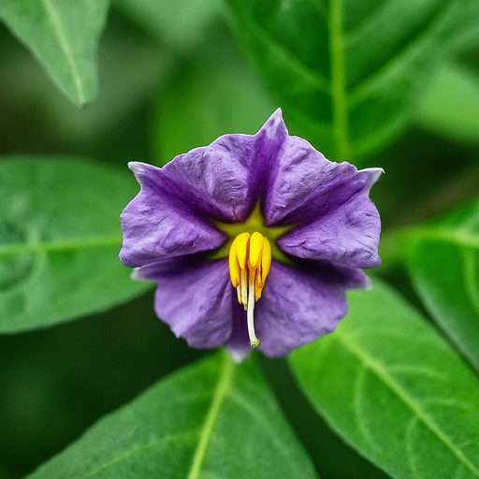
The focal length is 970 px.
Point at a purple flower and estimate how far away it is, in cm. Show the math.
Pixel: (262, 261)
Opposite edges: (122, 250), (380, 229)
Span in pixels = sqrt((380 - 122)**2 + (250 - 229)**2) = 259 px
Actual span ~ 2.7 cm
Distance = focal length * actual span / span in pixels = 970 * 2.7 / 259 = 10.1 cm
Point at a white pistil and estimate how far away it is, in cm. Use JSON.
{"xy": [252, 312], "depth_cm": 9.7}
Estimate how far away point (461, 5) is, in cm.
12.2
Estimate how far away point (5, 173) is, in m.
0.123
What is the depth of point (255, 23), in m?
0.120
